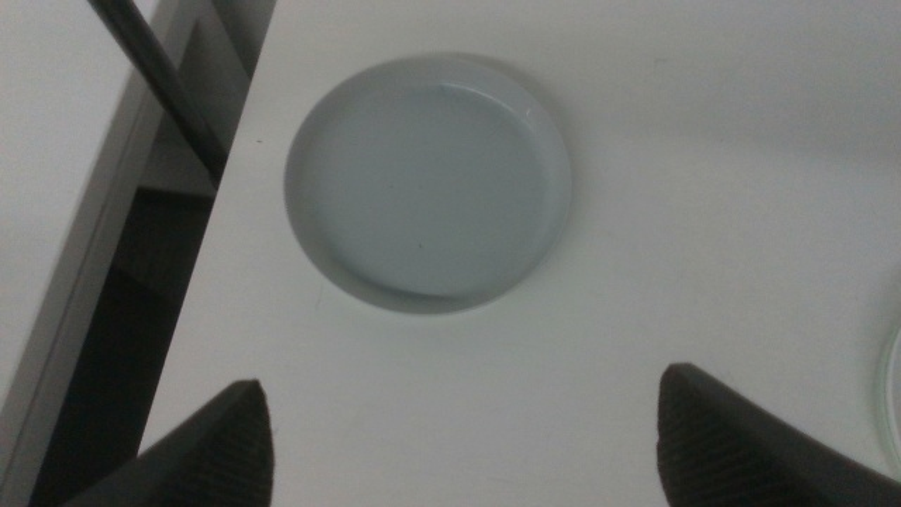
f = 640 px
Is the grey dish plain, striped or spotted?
Plain

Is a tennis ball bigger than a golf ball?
Yes, a tennis ball is bigger than a golf ball.

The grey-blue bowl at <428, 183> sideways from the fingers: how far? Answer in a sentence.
The lateral offset of the grey-blue bowl at <428, 183> from the gripper fingertips is 18mm to the left.

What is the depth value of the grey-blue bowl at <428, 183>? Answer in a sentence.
The grey-blue bowl at <428, 183> lies at roughly 420mm from the camera.

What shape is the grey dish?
Round and shallow

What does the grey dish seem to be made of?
Smooth plastic or ceramic

